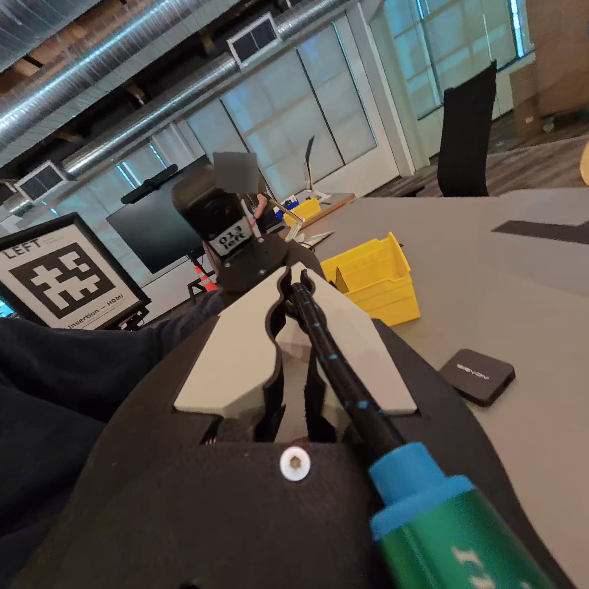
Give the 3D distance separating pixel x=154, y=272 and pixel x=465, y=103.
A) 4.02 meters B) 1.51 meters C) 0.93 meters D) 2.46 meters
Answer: A) 4.02 meters
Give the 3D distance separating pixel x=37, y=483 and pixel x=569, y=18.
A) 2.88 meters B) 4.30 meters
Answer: B) 4.30 meters
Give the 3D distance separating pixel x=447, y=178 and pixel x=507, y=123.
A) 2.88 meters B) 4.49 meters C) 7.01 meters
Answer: B) 4.49 meters
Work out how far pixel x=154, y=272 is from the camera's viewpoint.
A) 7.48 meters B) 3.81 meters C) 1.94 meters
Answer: B) 3.81 meters
